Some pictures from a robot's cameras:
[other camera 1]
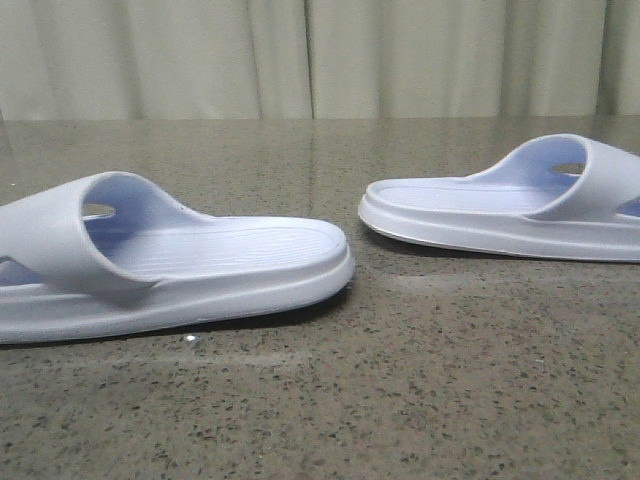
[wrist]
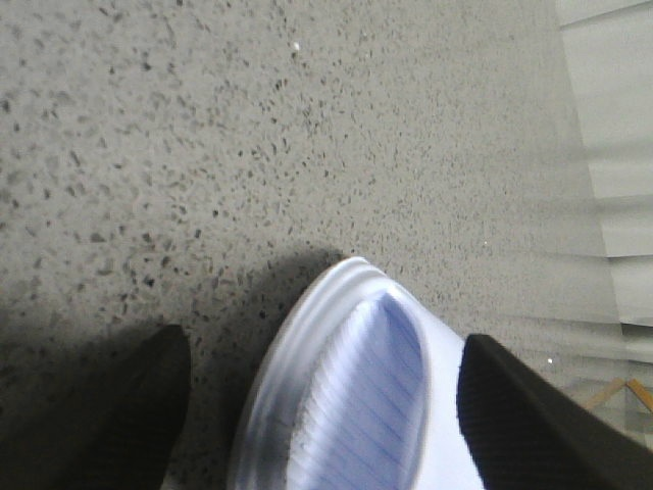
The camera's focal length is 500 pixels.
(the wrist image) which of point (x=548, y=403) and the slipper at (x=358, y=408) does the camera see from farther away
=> The slipper at (x=358, y=408)
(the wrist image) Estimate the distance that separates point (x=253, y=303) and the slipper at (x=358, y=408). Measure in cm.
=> 4.9 cm
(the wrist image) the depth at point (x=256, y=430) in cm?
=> 11.7 cm
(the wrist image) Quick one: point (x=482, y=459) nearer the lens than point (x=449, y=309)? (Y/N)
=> Y
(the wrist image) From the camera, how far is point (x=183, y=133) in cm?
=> 13.1 cm
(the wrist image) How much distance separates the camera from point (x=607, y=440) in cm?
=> 7.5 cm
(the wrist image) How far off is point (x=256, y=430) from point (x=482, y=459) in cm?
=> 5.0 cm
